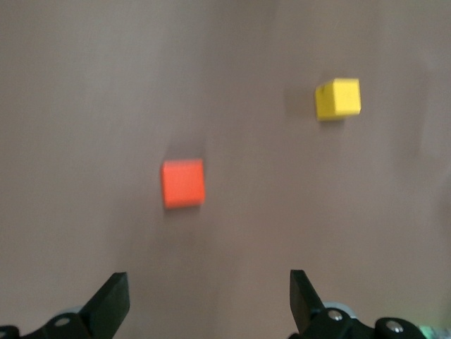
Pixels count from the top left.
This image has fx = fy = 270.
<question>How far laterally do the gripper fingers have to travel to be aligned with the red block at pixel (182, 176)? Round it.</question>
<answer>Left 5 centimetres</answer>
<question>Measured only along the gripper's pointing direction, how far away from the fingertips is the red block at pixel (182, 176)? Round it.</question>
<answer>18 centimetres</answer>
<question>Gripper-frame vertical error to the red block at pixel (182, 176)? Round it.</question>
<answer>Up 4 centimetres</answer>
